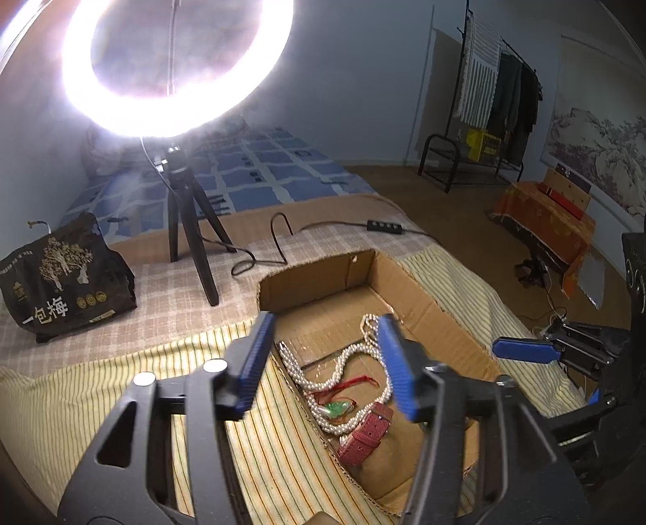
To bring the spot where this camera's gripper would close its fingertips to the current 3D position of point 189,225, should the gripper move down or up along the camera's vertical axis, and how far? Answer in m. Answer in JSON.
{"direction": "up", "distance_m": 0.071}

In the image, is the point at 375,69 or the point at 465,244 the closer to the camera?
the point at 465,244

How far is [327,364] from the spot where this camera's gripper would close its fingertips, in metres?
0.143

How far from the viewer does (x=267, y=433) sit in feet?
0.609

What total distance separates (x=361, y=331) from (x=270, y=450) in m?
0.168

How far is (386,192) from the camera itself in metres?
1.512

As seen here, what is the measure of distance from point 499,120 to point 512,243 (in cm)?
123.5

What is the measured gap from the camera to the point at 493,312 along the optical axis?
32.0 centimetres

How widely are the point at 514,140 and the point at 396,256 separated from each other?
2.418 meters

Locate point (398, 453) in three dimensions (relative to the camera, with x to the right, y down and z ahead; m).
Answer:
(0.070, 0.185, 0.171)

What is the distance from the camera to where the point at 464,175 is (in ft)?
6.672

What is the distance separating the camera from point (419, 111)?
1.744 m

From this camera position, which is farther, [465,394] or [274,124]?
[274,124]

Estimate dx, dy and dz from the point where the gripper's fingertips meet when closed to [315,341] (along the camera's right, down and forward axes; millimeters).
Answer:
(-8, 61, 137)

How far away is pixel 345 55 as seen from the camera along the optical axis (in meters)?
1.261

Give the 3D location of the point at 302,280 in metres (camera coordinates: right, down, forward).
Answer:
(-0.024, 0.029, 0.290)

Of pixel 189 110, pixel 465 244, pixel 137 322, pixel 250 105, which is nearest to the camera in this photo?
pixel 189 110

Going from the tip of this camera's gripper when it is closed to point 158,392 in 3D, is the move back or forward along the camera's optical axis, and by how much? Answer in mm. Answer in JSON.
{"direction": "back", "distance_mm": 70}

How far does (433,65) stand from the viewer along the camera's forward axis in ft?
4.863

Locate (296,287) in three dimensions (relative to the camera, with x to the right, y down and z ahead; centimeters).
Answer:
(-3.1, 3.8, 29.1)

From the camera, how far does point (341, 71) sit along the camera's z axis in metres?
1.335

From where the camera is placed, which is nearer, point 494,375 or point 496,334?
point 494,375

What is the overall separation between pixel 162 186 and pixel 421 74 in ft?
6.625

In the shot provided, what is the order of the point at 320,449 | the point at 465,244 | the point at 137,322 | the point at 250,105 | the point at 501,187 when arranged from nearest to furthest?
the point at 320,449, the point at 137,322, the point at 250,105, the point at 465,244, the point at 501,187

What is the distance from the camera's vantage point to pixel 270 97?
1.283m

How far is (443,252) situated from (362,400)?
1.031ft

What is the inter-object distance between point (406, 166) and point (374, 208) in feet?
5.610
